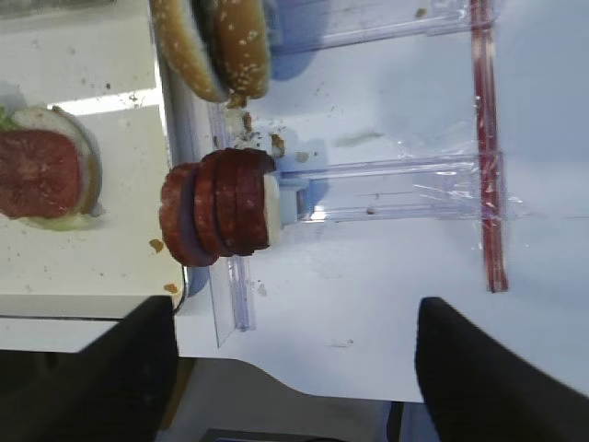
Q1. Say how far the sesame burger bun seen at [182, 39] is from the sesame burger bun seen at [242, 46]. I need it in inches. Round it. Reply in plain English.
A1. It's about 1 inch.

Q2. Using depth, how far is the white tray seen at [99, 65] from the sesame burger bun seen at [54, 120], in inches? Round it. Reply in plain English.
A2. It comes to 2 inches.

